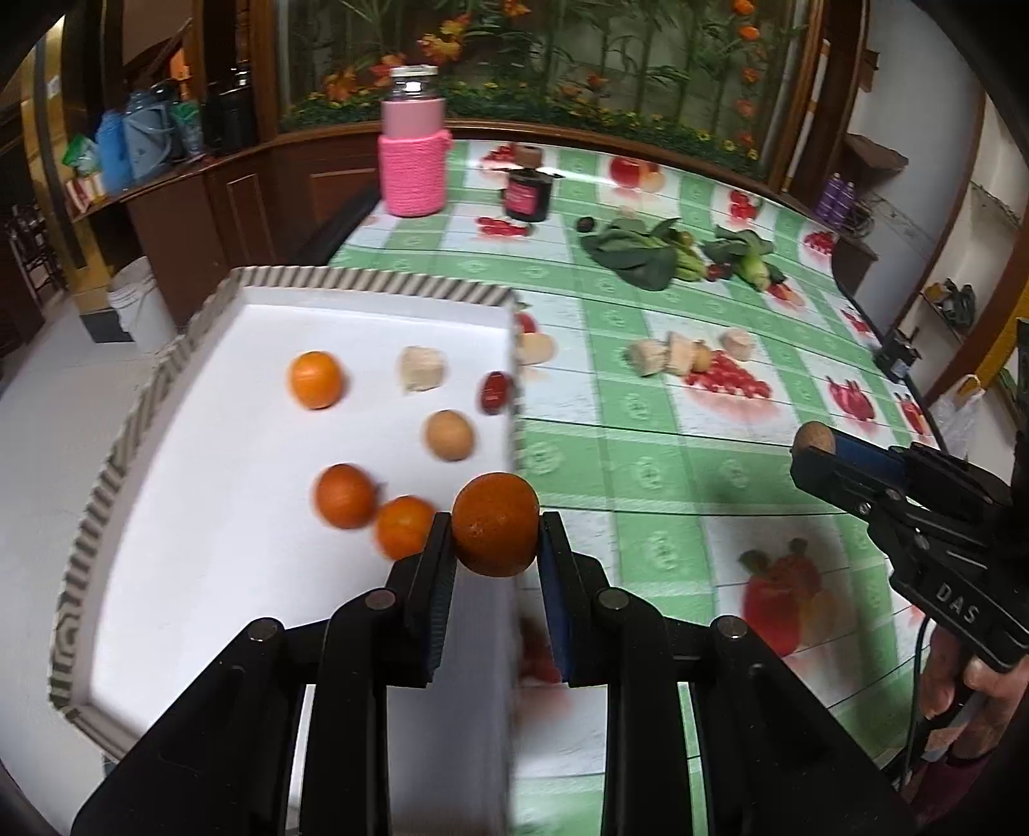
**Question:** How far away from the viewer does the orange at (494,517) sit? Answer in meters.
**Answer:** 0.104 m

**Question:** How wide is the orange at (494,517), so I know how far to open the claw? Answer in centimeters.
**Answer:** 2.4 cm

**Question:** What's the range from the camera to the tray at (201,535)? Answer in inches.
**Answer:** 6.3 in

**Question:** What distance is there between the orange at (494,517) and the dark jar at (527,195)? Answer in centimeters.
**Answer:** 41.5 cm

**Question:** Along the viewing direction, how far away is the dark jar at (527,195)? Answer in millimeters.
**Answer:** 402 mm

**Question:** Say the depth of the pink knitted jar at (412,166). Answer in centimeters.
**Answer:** 36.3 cm

